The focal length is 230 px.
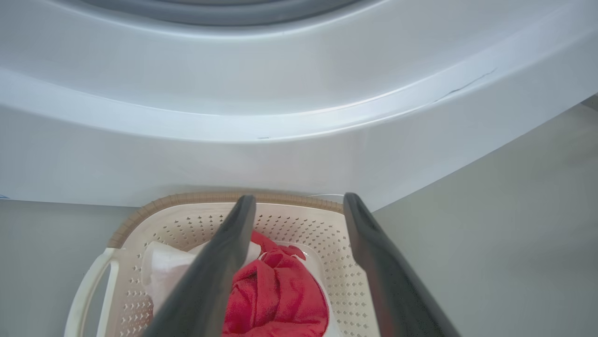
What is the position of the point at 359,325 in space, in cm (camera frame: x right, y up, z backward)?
(6.6, -17.6, -24.4)

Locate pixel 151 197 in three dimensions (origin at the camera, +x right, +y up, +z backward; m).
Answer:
(-0.164, -0.038, -0.249)

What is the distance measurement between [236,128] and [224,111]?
1.5 centimetres

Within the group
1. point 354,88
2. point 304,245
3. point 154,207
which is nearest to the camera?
point 354,88

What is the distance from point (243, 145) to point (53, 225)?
0.313 meters

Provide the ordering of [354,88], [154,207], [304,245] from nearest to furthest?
1. [354,88]
2. [154,207]
3. [304,245]

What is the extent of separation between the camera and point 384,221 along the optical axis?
0.461 metres

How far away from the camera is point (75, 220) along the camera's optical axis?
0.969 ft

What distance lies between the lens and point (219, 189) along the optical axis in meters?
0.246

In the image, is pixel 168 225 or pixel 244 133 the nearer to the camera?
pixel 244 133

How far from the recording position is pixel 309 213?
0.279m

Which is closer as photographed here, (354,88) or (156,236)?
(354,88)

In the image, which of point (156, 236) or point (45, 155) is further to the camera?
point (156, 236)

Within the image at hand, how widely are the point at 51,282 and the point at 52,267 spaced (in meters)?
0.018

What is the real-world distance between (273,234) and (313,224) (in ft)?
0.202

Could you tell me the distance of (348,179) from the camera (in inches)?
9.74

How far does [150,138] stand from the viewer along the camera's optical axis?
0.171m

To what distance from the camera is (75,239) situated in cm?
28.7

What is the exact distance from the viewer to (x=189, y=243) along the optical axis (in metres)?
0.285

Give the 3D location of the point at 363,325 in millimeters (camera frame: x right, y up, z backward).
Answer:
(68, -174, -242)

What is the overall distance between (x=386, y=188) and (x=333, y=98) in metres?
0.165

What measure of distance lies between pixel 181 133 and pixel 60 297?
294 mm

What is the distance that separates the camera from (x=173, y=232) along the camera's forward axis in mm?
261
